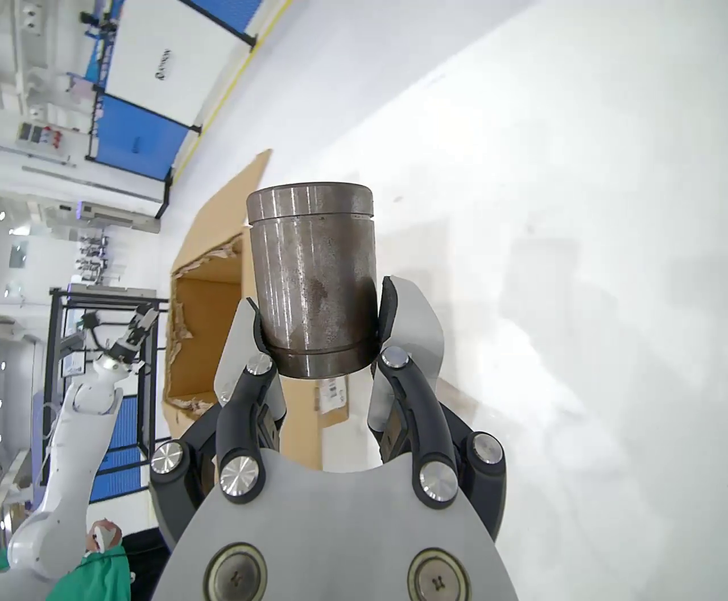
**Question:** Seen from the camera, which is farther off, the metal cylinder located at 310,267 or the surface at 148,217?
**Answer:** The surface at 148,217

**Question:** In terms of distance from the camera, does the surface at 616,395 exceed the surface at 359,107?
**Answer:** No

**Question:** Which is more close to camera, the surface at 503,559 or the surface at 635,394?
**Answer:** The surface at 635,394

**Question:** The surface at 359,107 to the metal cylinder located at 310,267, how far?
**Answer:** About 163.5 cm

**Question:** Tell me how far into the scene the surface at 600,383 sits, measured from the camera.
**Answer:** About 20.0 cm

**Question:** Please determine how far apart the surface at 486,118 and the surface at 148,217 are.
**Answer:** About 533.1 cm

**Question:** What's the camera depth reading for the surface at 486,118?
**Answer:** About 28.0 cm

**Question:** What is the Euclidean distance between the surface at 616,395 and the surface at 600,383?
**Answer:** About 1.3 cm

